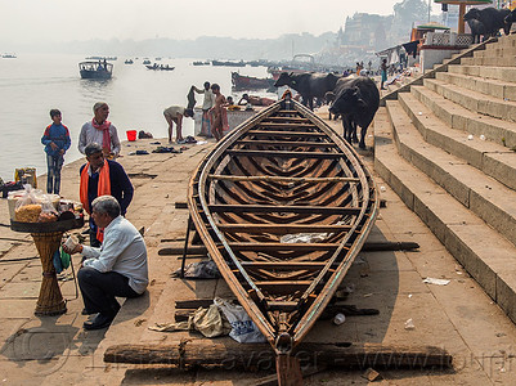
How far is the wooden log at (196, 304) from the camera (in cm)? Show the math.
Endpoints: (174, 305), (213, 303)
Real span ≈ 32.8 cm
Span in the image = √((213 - 174)² + (305 - 303)²) = 39 px
Focal length ≈ 570 px
Distance = focal length × real span / span in the image = 570 × 32.8 / 39 = 479.4 cm
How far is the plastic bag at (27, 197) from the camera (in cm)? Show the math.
Endpoints: (26, 184), (26, 207)
Real span ≈ 21.8 cm
Span in the image = 207 - 184 = 23 px
Distance = focal length × real span / span in the image = 570 × 21.8 / 23 = 540.3 cm
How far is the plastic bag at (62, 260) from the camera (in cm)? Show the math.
Endpoints: (60, 247), (63, 271)
Real span ≈ 25.2 cm
Span in the image = √((63 - 60)² + (271 - 247)²) = 24 px
Distance = focal length × real span / span in the image = 570 × 25.2 / 24 = 598.5 cm
